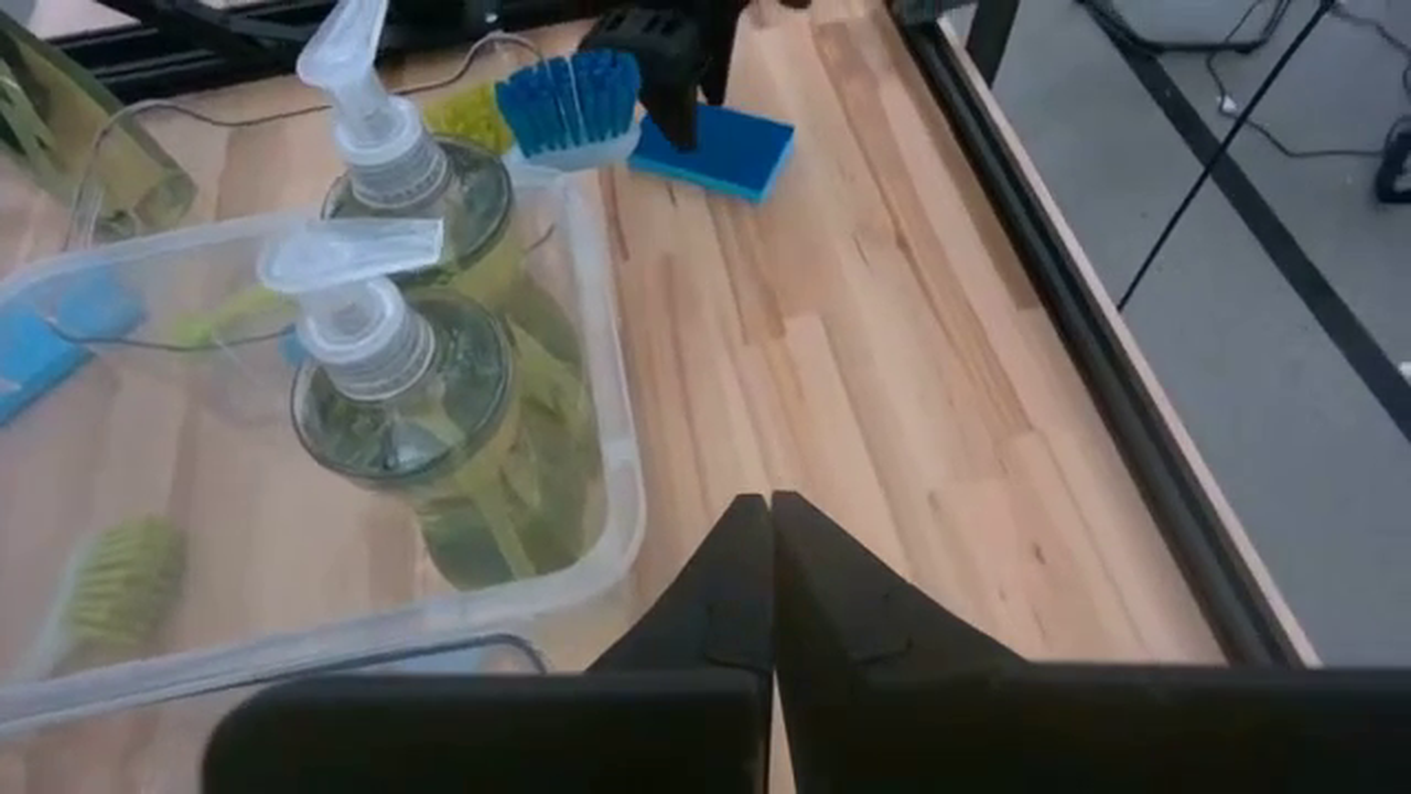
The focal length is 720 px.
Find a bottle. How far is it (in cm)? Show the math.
Position in the image: (419, 417)
Edge pixels: (338, 472), (515, 328)
Apparent span = sqrt((515 - 338)^2 + (472 - 328)^2) = 228 px
True span: about 6.2 cm
Distance from the camera = focal length * true span / apparent span = 720 * 6.2 / 228 = 19.6 cm
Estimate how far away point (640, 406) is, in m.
0.413
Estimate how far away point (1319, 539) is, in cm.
117.0
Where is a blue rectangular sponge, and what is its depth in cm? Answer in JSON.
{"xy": [95, 309], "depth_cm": 30.8}
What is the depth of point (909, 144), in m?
0.498
